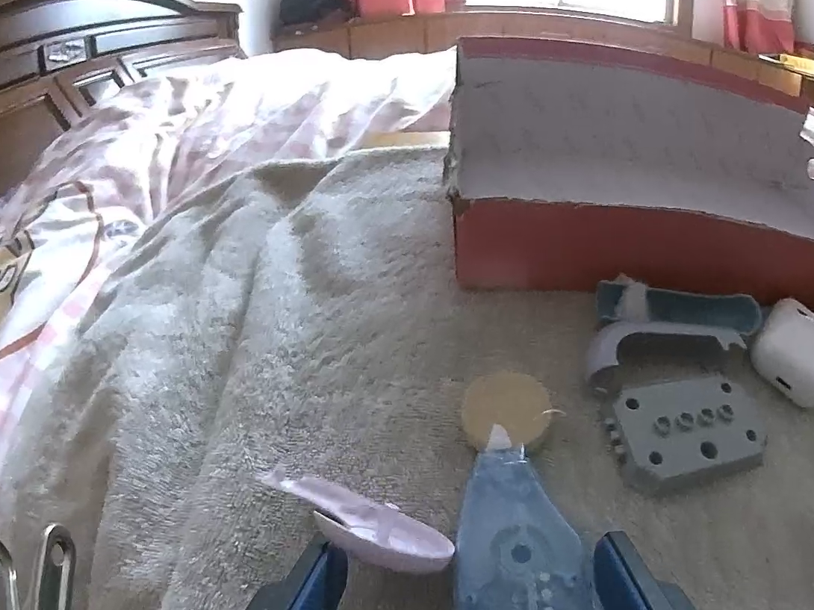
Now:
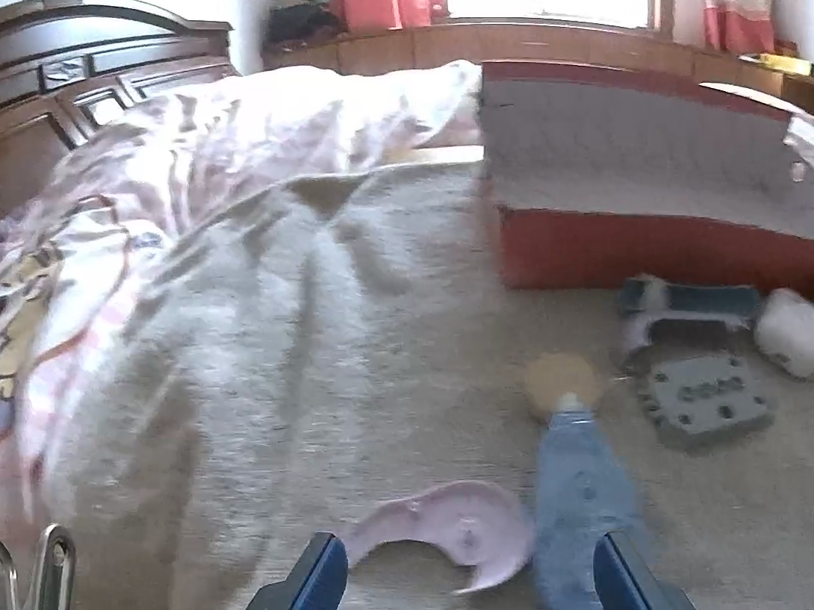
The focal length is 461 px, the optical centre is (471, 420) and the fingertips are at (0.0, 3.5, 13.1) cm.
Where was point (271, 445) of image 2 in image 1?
[189, 463]
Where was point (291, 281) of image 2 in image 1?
[236, 278]
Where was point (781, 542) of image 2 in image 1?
out of view
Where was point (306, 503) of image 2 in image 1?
[206, 535]
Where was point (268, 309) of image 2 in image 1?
[205, 309]
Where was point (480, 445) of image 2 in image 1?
[406, 478]
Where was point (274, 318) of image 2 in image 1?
[210, 319]
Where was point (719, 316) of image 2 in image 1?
[710, 330]
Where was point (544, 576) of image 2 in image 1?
out of view
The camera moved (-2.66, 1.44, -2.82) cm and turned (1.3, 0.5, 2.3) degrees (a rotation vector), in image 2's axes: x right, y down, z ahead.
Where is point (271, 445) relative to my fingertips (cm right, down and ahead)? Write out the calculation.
Same point in image 1: (189, 463)
Lens distortion: too large to triangulate
Depth ≈ 17.5 cm
Right of the camera ≈ -8.2 cm
Down from the camera ≈ 1.0 cm
From the fingertips = (right, down, depth) − fingertips = (-8.2, 1.0, 17.5) − (0.0, 3.5, 13.1) = (-8.2, -2.5, 4.4) cm
If I closed now, would that point be between the fingertips? no
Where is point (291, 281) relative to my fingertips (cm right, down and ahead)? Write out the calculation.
Same point in image 1: (236, 278)
Lens distortion: too large to triangulate
Depth ≈ 23.9 cm
Right of the camera ≈ -10.2 cm
Down from the camera ≈ -7.9 cm
From the fingertips = (right, down, depth) − fingertips = (-10.2, -7.9, 23.9) − (0.0, 3.5, 13.1) = (-10.2, -11.4, 10.8) cm
If I closed now, would that point be between the fingertips? no
